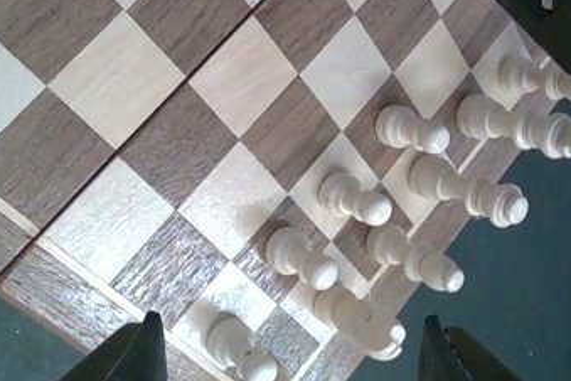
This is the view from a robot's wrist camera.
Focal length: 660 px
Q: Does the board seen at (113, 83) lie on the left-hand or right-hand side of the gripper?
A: left
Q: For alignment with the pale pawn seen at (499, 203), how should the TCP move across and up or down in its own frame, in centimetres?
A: right 7.1 cm, then down 5.2 cm
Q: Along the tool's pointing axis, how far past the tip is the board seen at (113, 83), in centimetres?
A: approx. 10.7 cm
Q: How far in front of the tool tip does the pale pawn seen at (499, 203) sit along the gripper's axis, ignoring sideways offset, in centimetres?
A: approx. 12.7 cm
